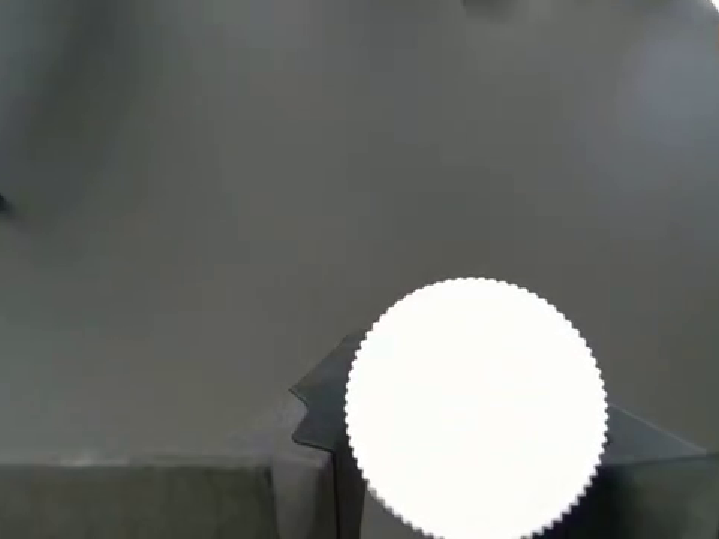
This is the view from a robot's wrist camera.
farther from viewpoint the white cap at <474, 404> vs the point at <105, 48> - the point at <105, 48>
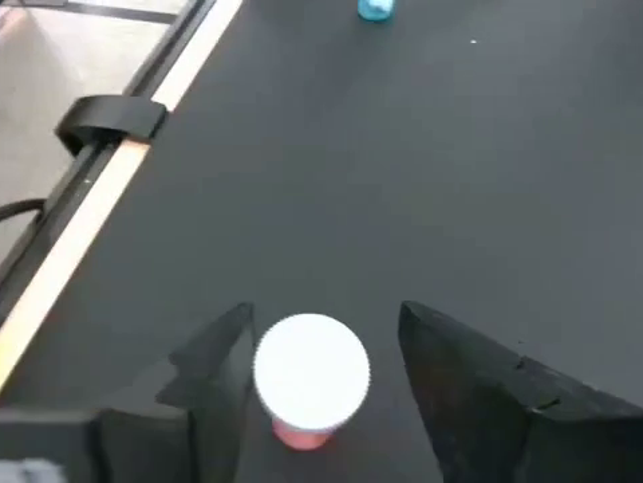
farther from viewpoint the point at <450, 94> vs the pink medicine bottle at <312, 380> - the point at <450, 94>
